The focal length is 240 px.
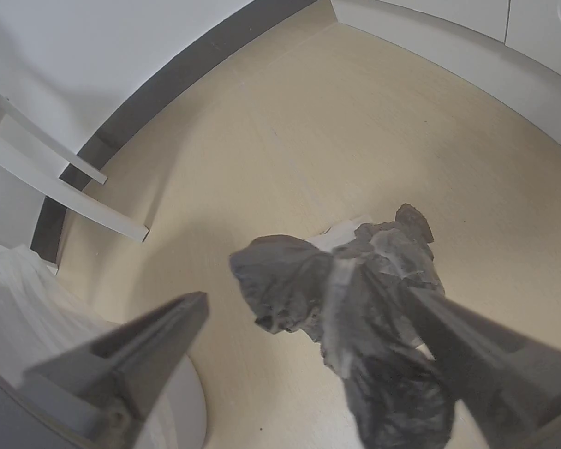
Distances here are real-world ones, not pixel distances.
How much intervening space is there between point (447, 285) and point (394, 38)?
0.379 meters

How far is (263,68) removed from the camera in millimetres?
449

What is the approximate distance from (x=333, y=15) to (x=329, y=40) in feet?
0.435

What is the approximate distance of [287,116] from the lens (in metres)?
0.352

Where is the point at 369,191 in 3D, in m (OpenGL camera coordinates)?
(0.097, 0.034, -0.248)

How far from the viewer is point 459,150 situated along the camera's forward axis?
0.687 feet

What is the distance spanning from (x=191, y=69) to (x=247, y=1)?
0.806ft

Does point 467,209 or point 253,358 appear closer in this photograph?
point 467,209

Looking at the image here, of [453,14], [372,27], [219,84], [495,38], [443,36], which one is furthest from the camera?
[219,84]

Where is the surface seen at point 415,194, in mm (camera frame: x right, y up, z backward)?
(139, 26, -222)

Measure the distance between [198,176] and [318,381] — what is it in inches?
13.58

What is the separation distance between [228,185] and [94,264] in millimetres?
398

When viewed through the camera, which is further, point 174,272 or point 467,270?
point 174,272

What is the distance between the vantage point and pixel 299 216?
0.917ft

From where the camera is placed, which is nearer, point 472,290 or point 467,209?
point 472,290

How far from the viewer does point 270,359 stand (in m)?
0.238

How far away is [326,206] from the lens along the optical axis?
26.7 cm

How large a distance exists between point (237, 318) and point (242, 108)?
1.180 feet

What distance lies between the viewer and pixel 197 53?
529mm

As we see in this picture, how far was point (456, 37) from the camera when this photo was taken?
178 mm

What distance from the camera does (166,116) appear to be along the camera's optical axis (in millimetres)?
583

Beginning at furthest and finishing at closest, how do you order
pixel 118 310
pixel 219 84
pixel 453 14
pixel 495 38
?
1. pixel 219 84
2. pixel 118 310
3. pixel 453 14
4. pixel 495 38

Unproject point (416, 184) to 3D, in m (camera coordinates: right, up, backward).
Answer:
(0.142, 0.037, -0.224)
